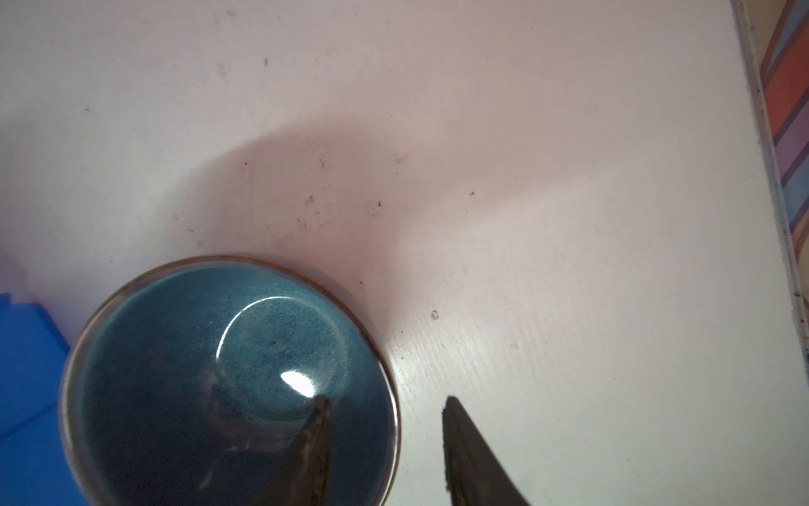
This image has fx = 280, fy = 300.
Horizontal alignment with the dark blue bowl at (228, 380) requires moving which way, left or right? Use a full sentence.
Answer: In the photo, the dark blue bowl at (228, 380) is found to the left of the gripper.
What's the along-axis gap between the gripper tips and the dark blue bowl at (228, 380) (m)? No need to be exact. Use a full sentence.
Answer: Depth-wise, along the approach, the dark blue bowl at (228, 380) lies in front of the fingers by 0.06 m.
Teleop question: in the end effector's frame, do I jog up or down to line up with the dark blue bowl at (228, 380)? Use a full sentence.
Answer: In gripper coordinates, pointing straight at the dark blue bowl at (228, 380) requires the gripper to move down.
